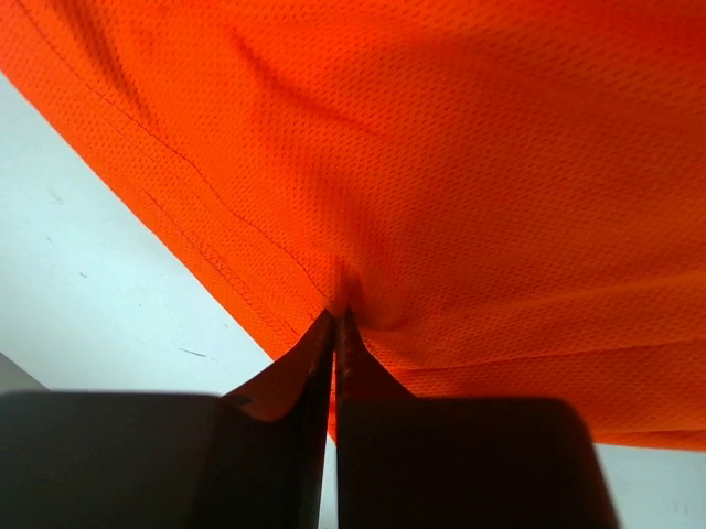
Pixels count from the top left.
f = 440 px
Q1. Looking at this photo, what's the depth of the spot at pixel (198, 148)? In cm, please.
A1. 11.6 centimeters

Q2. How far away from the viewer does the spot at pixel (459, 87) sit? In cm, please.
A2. 8.2 centimeters

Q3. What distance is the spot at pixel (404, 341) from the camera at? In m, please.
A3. 0.135 meters

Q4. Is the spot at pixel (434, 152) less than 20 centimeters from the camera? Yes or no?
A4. yes

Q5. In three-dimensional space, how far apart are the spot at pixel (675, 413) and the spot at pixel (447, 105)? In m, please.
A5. 0.102 meters

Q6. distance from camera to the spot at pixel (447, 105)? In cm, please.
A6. 8.4 centimeters

